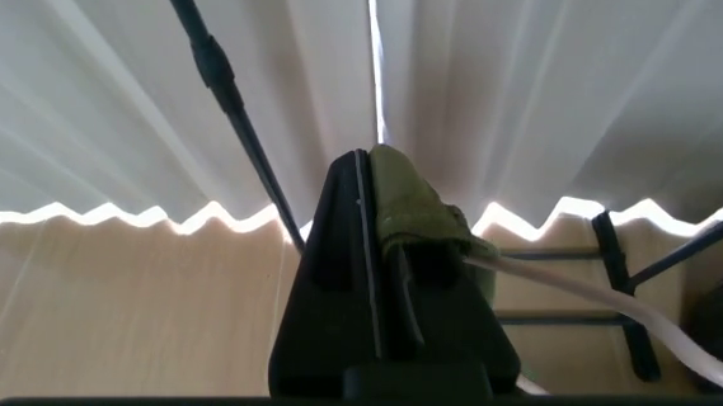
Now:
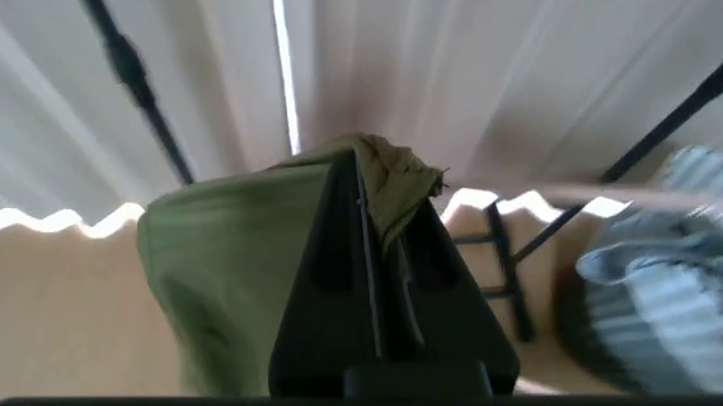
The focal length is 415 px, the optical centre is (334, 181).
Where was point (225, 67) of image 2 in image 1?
[312, 68]
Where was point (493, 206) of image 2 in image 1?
[604, 216]
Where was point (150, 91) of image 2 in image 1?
[239, 96]
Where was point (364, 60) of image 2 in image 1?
[464, 56]
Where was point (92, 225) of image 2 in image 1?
[178, 222]
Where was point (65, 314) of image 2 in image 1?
[153, 306]
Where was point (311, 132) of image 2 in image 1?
[400, 136]
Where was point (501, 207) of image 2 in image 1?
[614, 217]
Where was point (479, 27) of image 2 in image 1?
[609, 14]
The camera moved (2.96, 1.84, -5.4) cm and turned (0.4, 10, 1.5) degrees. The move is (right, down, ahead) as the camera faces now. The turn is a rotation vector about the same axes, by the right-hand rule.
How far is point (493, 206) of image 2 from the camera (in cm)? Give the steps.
Match in image 1: (604, 216)
Lens distortion: small
Corrected for the turn = (604, 216) rotated by (-0.4, -10, -1.5) degrees = (511, 210)
Shift in x = 511 - 493 = 18 px
Pixels from centre = 511 - 334 = 177 px
Depth = (focal length * move right - pixels from centre * move ahead) / shift = (415 * 2.96 - 177 * (-5.4)) / 18 = (1228.4 - (-955.8)) / 18 = 2184.2 / 18 = 121.3 cm
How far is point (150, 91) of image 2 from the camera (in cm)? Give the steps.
Match in image 1: (239, 96)
Lens distortion: small
Corrected for the turn = (239, 96) rotated by (-0.4, -10, -1.5) degrees = (157, 98)
Shift in x = 157 - 150 = 7 px, too small to triangulate
Estimated depth ≈ 47.6 cm
